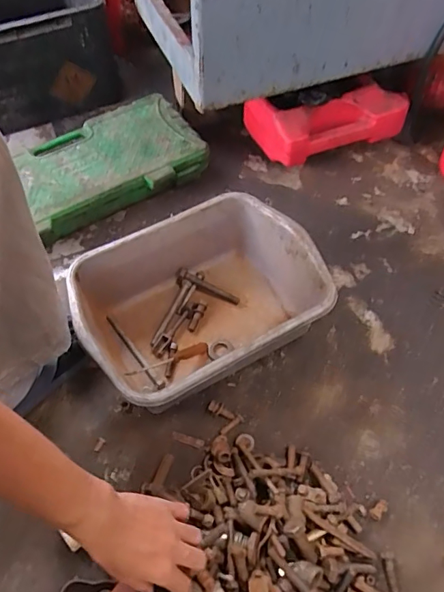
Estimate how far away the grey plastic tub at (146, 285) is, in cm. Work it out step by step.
Edge pixels: (87, 351), (307, 233)
Actual span: about 37.5 cm
Apparent span = sqrt((307 - 87)^2 + (351 - 233)^2) = 250 px
Focal length: about 480 px
Distance = focal length * actual span / apparent span = 480 * 37.5 / 250 = 72.0 cm
